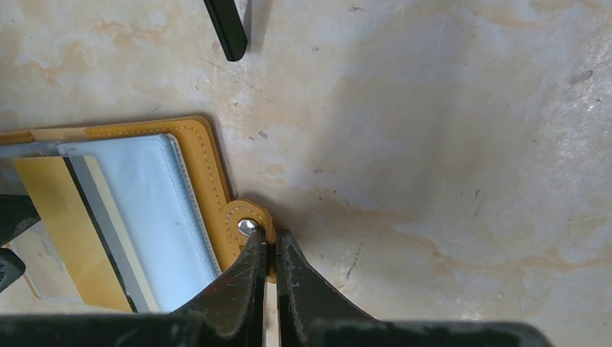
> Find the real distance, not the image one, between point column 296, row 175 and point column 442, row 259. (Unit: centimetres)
Looks like 5.5 cm.
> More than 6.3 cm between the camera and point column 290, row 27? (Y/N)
Y.
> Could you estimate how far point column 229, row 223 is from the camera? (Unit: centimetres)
About 14.9 cm.
